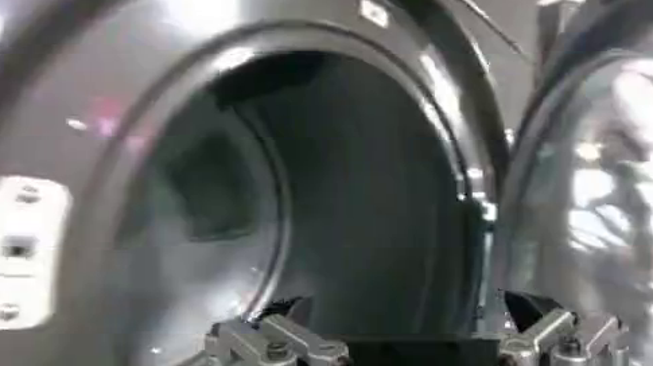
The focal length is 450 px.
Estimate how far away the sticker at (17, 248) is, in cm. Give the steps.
Actual size ≈ 8.5 cm
Edges: (4, 329), (29, 177)
Size in pixels = sqrt((29 - 4)^2 + (329 - 177)^2) = 154 px
Depth = focal length * actual size / size in pixels = 450 * 8.5 / 154 = 24.8 cm
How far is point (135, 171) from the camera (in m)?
0.294
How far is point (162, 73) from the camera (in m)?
0.299
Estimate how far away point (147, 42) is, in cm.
28.8
